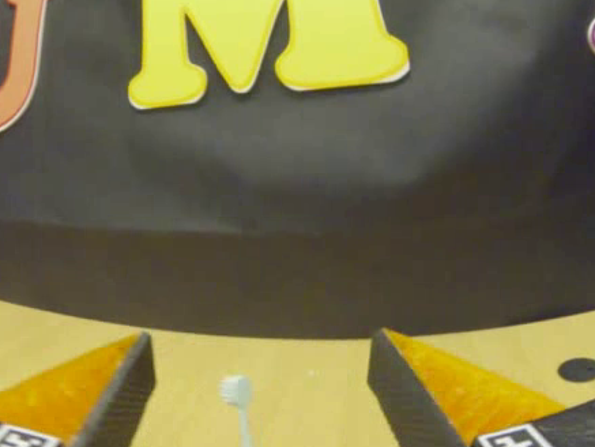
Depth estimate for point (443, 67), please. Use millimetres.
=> 402 mm.
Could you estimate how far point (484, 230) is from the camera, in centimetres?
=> 44.3 cm.
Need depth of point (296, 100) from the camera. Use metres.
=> 0.447 m.
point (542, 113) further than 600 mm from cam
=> No.
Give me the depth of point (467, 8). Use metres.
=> 0.380 m.
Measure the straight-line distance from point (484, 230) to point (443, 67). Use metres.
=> 0.200 m.
